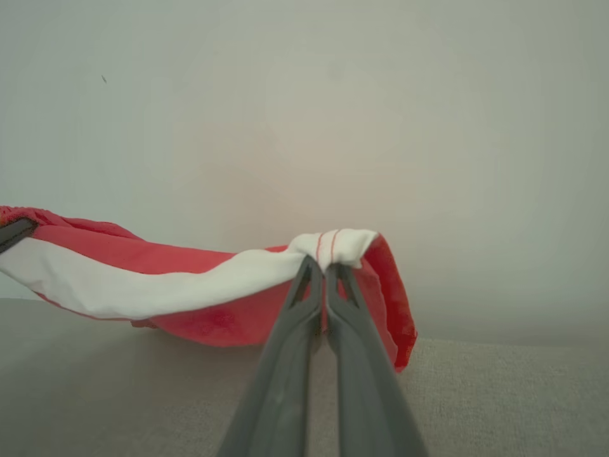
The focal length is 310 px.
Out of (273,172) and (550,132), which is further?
(273,172)

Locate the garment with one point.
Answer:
(137, 279)

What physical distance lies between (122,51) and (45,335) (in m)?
0.326

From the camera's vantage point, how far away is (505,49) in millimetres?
252

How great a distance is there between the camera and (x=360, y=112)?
0.306 meters

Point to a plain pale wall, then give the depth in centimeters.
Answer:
(335, 96), 30.6 centimeters

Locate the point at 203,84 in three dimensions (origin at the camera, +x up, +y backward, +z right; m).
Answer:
(0.153, -0.342, -0.107)

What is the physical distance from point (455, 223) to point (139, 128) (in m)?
0.388

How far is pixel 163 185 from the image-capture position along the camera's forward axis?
427 mm

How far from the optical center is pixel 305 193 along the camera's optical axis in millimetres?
371

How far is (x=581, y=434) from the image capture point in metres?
0.175

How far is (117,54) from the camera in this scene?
36.1cm

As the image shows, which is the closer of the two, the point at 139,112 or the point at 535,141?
the point at 535,141

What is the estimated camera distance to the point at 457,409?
20.8 cm

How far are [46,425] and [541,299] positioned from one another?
1.626ft

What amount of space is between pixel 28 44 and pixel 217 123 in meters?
0.258

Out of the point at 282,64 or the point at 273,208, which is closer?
the point at 282,64

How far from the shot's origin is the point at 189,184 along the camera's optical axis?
0.414 meters

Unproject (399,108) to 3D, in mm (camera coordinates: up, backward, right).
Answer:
(116, -293, 92)
